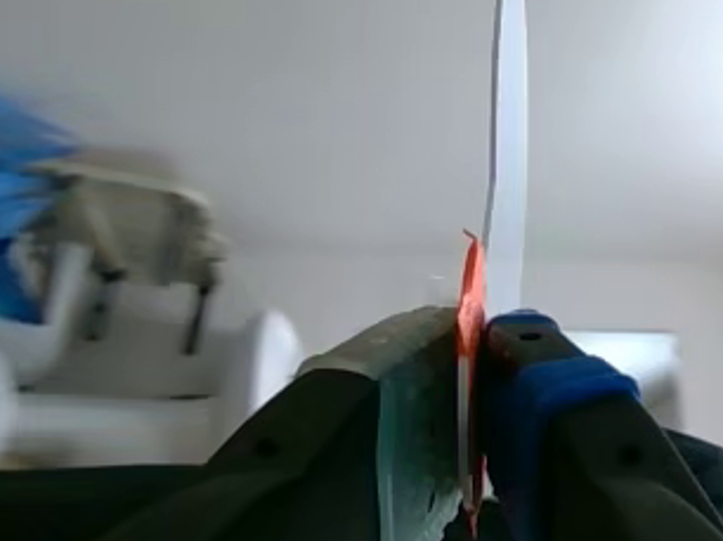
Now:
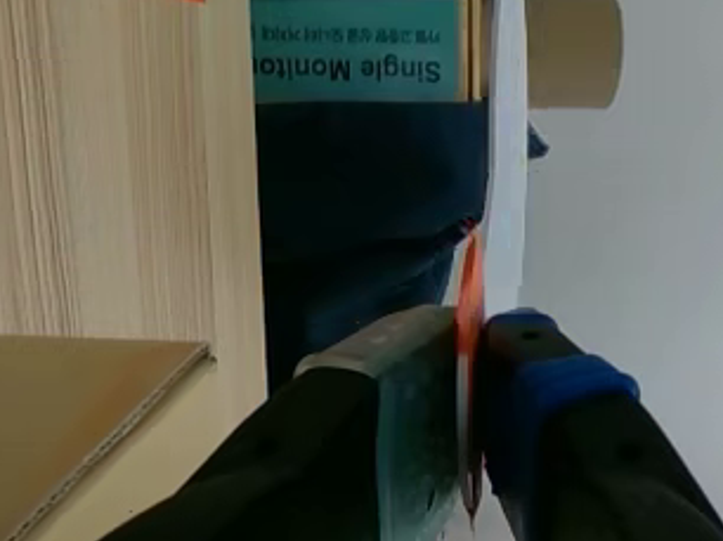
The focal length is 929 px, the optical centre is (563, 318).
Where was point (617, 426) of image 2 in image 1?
on the gripper
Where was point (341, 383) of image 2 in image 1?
on the gripper
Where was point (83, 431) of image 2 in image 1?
out of view
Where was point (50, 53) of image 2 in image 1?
out of view
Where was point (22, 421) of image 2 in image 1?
out of view
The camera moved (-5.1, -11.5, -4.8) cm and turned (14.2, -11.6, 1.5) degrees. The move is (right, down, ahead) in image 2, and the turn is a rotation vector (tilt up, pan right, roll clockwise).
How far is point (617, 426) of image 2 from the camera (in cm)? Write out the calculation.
In image 1: it moves with the camera, so can't triangulate
Depth ≈ 9.6 cm
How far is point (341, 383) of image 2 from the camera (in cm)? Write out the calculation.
In image 1: it moves with the camera, so can't triangulate
Depth ≈ 9.7 cm
